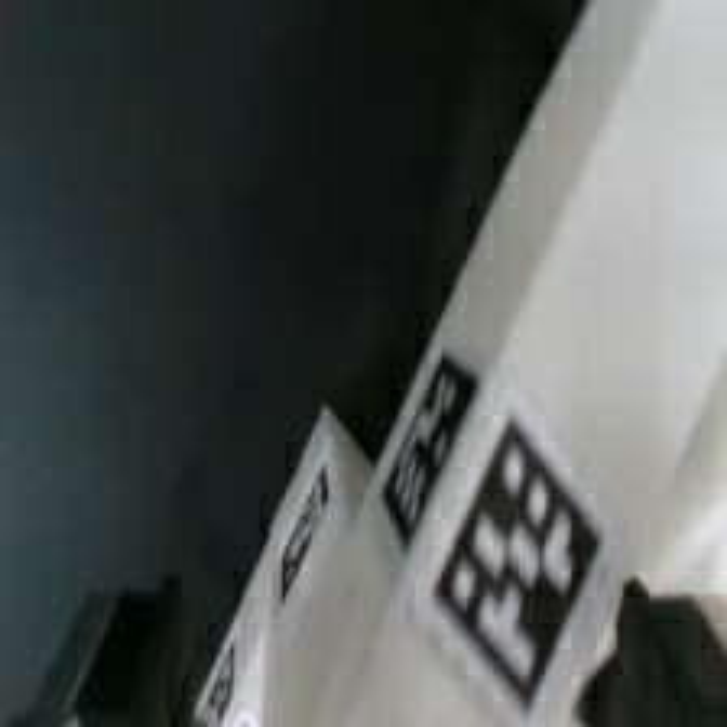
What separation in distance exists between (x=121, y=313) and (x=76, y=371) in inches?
0.73

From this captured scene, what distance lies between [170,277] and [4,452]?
64 mm

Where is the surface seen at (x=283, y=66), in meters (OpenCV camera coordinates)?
(-0.026, -0.050, 0.155)

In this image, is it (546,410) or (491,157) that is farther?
(491,157)

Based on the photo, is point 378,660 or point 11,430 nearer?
point 378,660

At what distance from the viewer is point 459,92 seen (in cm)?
15.9

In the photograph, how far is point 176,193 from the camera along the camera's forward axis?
0.521 feet

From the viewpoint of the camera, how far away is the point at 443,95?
0.159 meters

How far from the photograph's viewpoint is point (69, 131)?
15.4 cm

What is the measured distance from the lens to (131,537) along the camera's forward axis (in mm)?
174

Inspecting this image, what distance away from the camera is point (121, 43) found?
0.152 metres

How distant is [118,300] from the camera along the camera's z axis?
16.2 centimetres

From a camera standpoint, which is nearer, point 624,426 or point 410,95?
point 624,426

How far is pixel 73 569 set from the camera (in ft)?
0.572

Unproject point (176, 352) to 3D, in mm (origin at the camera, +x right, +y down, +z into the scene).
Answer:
(-62, -1, 166)

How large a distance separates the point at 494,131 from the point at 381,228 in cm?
3.9

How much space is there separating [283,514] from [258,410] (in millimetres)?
22

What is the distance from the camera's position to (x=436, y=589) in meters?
0.096

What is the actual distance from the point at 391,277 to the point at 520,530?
7.9 cm

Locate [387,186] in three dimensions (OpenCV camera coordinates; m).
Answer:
(0.006, -0.031, 0.163)

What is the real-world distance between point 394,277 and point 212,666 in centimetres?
10.0
